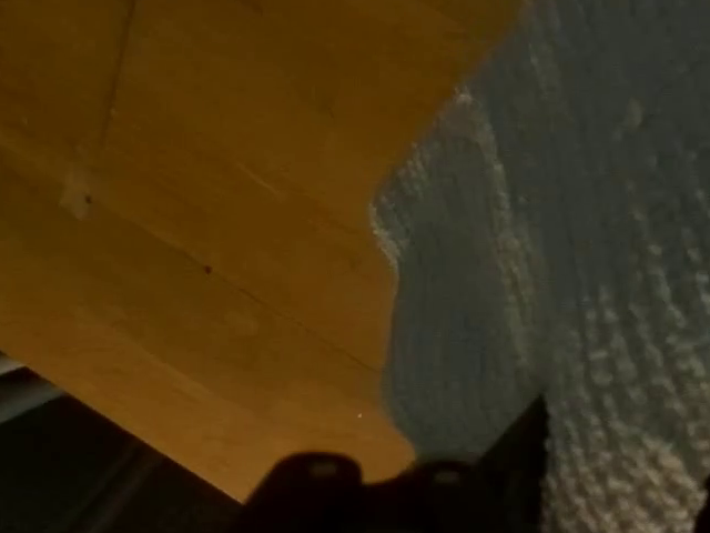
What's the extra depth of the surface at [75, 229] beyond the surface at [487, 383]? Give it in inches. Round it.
15 inches.
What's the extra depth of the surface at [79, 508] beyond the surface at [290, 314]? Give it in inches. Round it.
24 inches.
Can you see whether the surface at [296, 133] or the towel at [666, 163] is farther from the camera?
The surface at [296, 133].
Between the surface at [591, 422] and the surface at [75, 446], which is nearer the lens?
The surface at [591, 422].
